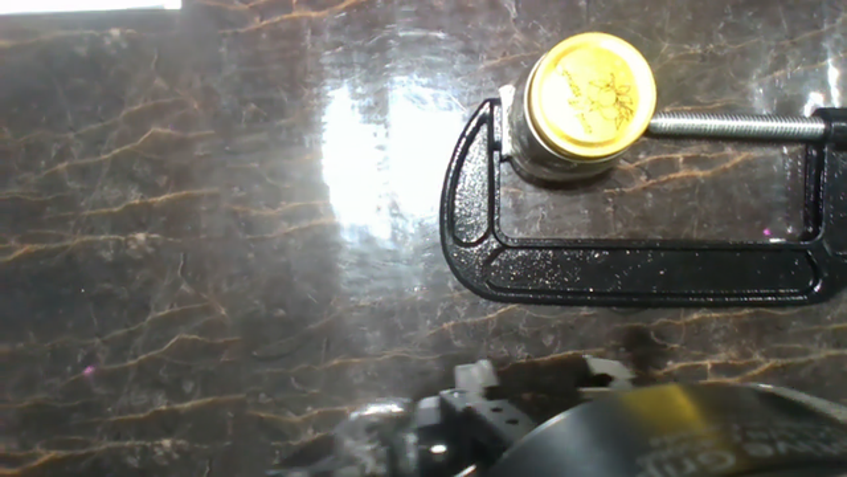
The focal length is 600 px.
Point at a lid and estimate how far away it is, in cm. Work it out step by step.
Pixel: (592, 85)
Endpoints: (534, 127), (647, 65)
Size in the image = sqrt((647 - 534)^2 + (127 - 65)^2) = 129 px
Physical size: about 7.1 cm
Depth = focal length * physical size / size in the image = 600 * 7.1 / 129 = 33.0 cm
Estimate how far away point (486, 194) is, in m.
0.421
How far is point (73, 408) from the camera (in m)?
0.426
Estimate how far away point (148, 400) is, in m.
0.427
